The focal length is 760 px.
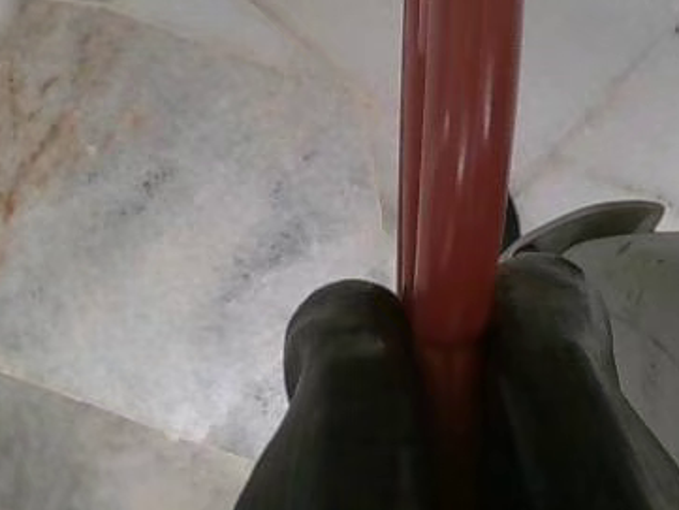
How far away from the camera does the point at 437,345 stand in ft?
0.255

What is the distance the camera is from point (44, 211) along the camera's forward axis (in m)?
0.663

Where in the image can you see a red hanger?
(459, 70)

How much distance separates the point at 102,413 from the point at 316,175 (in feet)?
0.943

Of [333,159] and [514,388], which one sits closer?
[514,388]

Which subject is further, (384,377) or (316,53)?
(316,53)

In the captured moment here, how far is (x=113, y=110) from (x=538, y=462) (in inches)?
24.11

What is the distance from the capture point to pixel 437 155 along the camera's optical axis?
0.245ft

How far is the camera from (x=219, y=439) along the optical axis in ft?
2.181

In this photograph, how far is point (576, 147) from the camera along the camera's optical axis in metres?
0.574

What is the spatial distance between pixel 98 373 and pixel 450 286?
25.37 inches

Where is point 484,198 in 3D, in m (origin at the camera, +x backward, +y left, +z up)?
(-0.075, -0.014, 0.006)

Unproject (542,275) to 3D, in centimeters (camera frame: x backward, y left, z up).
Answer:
(-8.2, -2.2, -0.2)

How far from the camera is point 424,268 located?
0.077 meters

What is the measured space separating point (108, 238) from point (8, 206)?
0.093 m

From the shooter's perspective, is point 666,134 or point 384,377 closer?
point 384,377

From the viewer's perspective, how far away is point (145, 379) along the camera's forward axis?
668 mm

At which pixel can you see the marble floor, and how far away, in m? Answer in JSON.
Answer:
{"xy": [94, 183], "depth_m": 0.641}

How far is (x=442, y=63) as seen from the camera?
7.4 centimetres
